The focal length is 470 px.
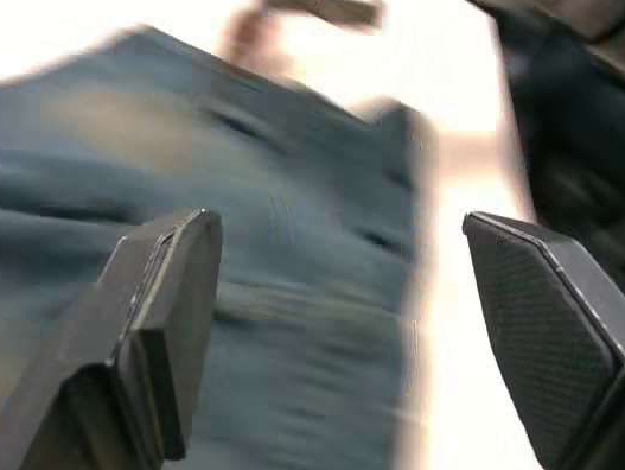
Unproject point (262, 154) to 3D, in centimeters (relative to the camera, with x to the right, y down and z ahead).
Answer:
(-3.2, -5.0, 29.3)

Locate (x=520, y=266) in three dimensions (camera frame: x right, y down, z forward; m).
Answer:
(0.034, 0.005, 0.077)

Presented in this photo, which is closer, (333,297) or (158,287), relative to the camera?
(158,287)

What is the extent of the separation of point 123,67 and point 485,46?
0.367 metres

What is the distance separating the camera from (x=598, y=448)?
6.2 centimetres

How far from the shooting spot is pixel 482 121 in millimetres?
382

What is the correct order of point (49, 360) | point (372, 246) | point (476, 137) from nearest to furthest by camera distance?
point (49, 360) → point (372, 246) → point (476, 137)

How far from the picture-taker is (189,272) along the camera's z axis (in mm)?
71

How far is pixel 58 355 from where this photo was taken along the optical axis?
5.6cm

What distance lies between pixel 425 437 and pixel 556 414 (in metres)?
0.146

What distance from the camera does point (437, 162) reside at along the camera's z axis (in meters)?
0.335

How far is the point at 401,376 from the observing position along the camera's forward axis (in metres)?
0.215

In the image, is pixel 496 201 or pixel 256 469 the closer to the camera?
pixel 256 469

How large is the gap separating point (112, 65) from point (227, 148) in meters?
0.110

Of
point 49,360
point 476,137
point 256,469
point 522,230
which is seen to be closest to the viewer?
point 49,360

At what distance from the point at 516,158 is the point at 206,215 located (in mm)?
330

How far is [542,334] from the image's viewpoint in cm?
7.0

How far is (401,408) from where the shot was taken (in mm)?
205

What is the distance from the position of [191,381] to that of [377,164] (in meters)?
0.263

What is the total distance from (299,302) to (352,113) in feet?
0.577

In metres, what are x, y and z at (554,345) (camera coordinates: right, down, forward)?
(0.034, 0.016, 0.067)

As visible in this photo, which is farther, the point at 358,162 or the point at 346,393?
the point at 358,162

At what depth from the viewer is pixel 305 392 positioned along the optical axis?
0.197m
